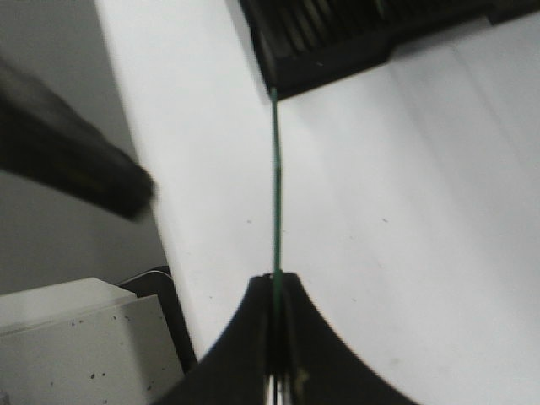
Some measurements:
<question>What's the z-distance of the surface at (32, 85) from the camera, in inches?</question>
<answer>I'd say 3.8 inches.</answer>
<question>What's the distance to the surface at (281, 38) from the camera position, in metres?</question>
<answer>That's 0.296 metres.</answer>
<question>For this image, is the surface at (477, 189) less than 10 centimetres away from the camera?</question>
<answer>Nope.</answer>
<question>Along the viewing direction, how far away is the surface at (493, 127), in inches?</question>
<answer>Roughly 10.9 inches.</answer>
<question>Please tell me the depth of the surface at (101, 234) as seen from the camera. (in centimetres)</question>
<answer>Approximately 106.5 centimetres.</answer>
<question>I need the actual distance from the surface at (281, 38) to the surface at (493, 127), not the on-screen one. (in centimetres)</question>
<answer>15.7 centimetres</answer>
